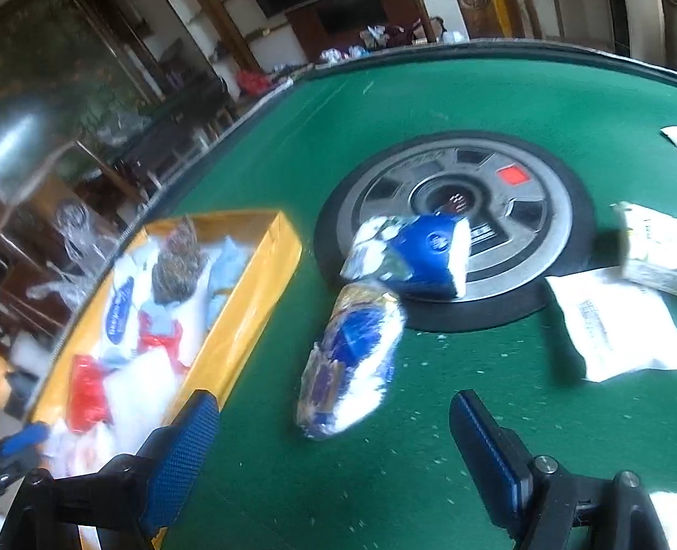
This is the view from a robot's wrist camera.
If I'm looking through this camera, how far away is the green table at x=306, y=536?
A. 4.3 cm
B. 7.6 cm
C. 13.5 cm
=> C.
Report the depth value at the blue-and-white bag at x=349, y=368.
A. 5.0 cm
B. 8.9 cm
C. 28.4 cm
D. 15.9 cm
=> D.
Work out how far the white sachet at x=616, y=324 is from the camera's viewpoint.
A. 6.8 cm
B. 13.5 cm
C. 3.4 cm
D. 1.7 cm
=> B.
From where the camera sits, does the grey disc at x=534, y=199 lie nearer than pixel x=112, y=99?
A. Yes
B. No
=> A.
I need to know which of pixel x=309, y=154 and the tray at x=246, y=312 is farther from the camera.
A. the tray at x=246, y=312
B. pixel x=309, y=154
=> B.
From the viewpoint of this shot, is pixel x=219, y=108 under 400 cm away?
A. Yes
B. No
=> A.
